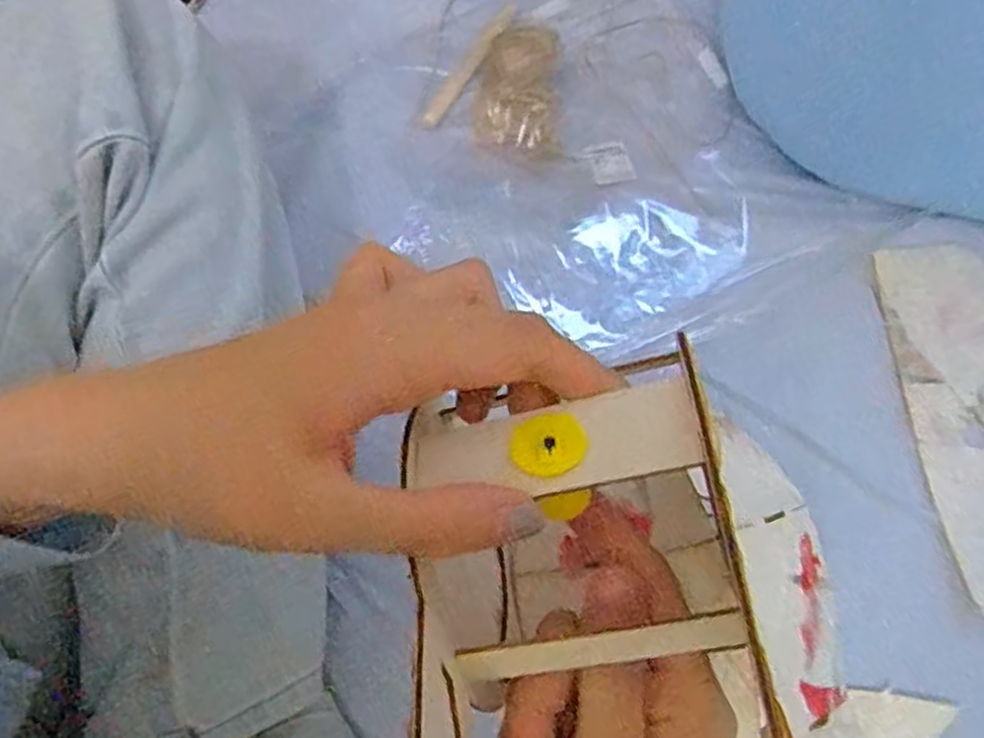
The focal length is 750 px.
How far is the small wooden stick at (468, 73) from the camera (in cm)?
57.0
